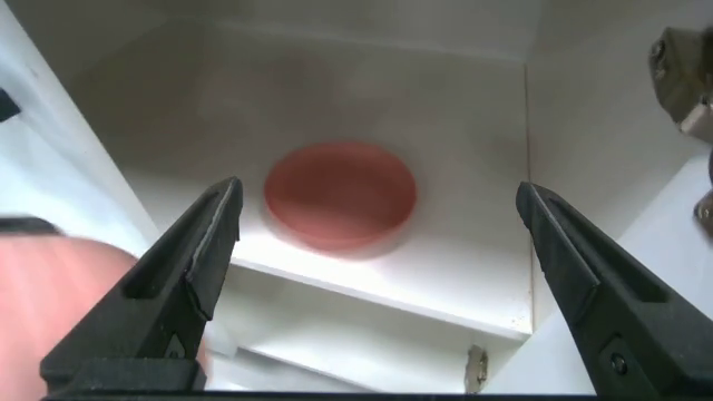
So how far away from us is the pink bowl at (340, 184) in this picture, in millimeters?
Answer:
Roughly 433 millimeters.
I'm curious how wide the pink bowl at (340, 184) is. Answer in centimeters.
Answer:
roughly 17.3 centimeters
